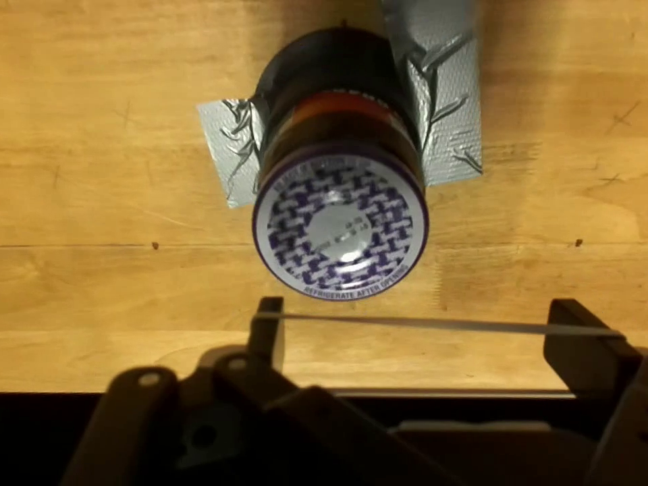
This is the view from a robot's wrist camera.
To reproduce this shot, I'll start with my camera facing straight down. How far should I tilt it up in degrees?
31°
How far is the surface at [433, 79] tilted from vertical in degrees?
79°
